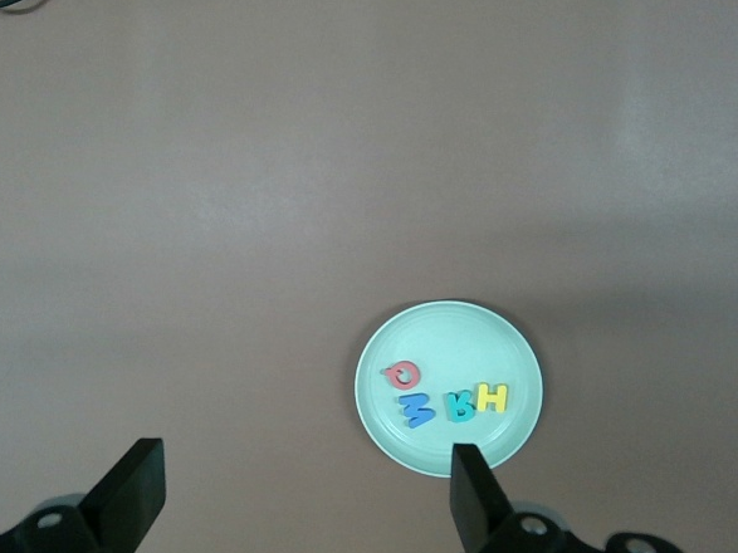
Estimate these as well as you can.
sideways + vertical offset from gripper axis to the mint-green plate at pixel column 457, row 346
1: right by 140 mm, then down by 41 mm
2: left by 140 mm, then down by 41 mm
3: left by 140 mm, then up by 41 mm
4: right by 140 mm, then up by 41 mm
1
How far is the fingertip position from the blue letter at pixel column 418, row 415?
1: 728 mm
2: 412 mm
2
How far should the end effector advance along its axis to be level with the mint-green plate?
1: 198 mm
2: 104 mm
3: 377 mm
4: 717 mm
3
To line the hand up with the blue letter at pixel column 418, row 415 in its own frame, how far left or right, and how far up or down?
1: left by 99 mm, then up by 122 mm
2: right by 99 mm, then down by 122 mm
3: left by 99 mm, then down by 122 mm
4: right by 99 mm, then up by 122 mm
2
